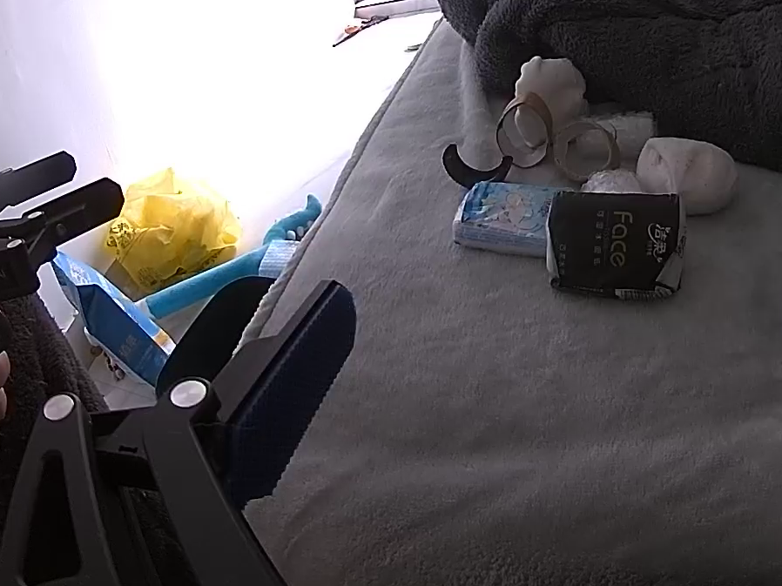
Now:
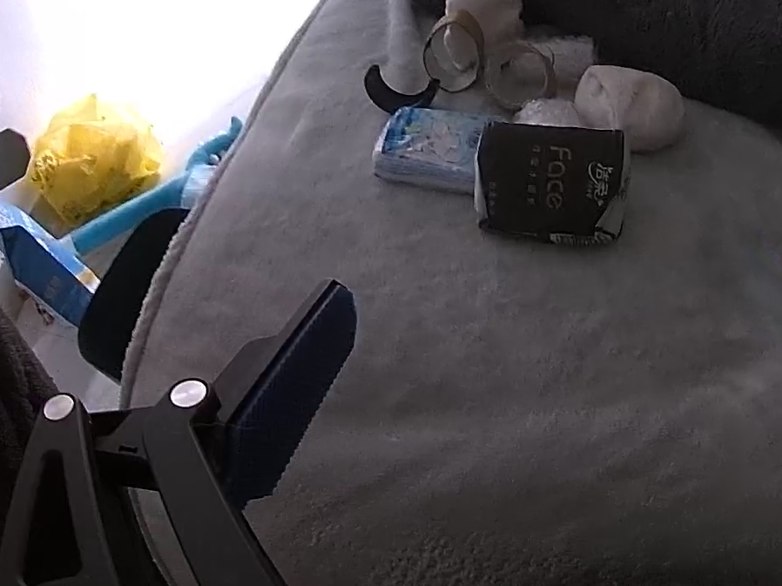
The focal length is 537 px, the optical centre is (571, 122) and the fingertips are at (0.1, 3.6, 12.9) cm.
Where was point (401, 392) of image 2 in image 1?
[476, 429]
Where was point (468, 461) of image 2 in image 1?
[533, 488]
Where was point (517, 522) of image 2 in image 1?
[578, 542]
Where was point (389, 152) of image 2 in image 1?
[468, 222]
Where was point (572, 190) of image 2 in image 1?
[634, 249]
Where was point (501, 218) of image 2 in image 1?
[570, 276]
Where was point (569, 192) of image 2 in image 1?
[631, 251]
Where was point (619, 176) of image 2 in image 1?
[676, 235]
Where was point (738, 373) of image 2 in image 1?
out of view
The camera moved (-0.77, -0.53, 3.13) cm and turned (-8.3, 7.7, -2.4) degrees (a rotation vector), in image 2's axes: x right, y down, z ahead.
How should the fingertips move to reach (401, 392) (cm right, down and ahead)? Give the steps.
Same point in image 1: (476, 429)
Lens distortion: too large to triangulate
Estimated depth ≈ 19.9 cm
Right of the camera ≈ -7.2 cm
Down from the camera ≈ 11.5 cm
From the fingertips = (right, down, depth) - fingertips = (-7.2, 11.5, 19.9) - (0.1, 3.6, 12.9) = (-7.3, 7.9, 7.0) cm
Is that point where the fingertips would close? no
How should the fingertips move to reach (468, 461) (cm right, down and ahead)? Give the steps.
Same point in image 1: (533, 488)
Lens distortion: too large to triangulate
Estimated depth ≈ 17.7 cm
Right of the camera ≈ -4.0 cm
Down from the camera ≈ 13.3 cm
From the fingertips = (right, down, depth) - fingertips = (-4.0, 13.3, 17.7) - (0.1, 3.6, 12.9) = (-4.1, 9.7, 4.8) cm
Is that point where the fingertips would close? no
